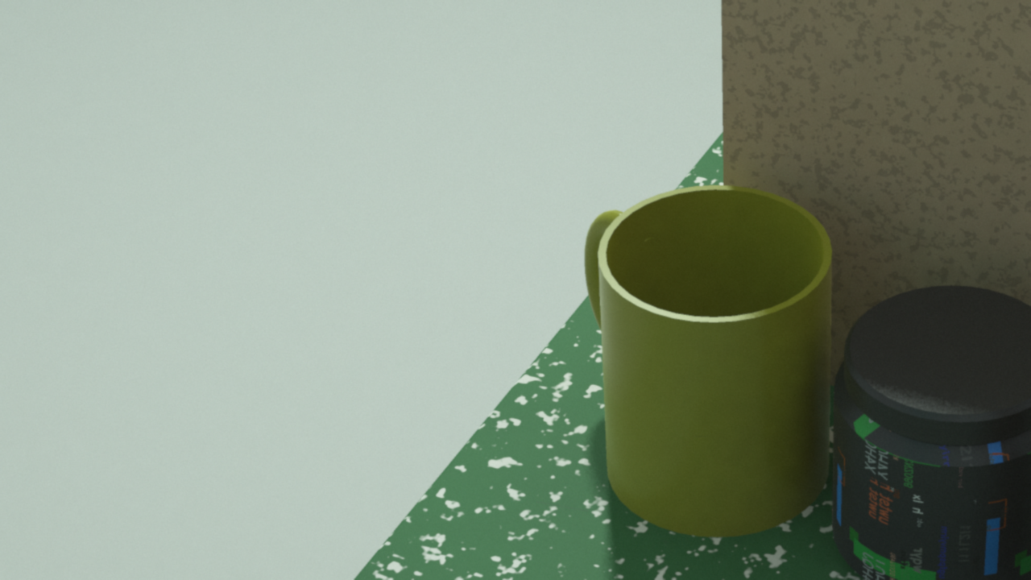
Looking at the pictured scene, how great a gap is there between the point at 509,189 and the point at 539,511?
1.470 m

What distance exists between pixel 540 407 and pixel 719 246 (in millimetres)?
109

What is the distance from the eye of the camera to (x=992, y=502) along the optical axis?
3.749ft

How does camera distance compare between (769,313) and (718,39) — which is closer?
(769,313)

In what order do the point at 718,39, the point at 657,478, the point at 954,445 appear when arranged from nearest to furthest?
the point at 954,445, the point at 657,478, the point at 718,39

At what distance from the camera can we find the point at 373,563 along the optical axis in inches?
47.90

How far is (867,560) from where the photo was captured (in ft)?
3.869

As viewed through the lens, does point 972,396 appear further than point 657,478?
No

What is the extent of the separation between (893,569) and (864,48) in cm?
19.9

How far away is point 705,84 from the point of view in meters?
2.814

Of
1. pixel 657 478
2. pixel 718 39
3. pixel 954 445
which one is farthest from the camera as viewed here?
pixel 718 39

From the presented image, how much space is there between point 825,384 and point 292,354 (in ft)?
4.420

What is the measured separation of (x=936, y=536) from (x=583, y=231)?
1497 millimetres

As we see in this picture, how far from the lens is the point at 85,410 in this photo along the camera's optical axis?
2.477 m

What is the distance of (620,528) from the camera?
122.6 cm

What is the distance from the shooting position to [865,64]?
3.912ft

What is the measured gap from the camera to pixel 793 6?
1.191 meters

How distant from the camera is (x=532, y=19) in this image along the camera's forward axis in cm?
292.0

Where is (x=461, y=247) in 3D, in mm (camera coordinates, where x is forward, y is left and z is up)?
(2630, 46, 36)

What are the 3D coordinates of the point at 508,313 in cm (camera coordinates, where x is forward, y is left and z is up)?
(255.2, 0.6, -2.0)

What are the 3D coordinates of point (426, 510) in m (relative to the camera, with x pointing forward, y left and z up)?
(1.241, 0.036, -0.088)

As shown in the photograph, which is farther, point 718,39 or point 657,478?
point 718,39

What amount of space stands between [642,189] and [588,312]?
1.351 m
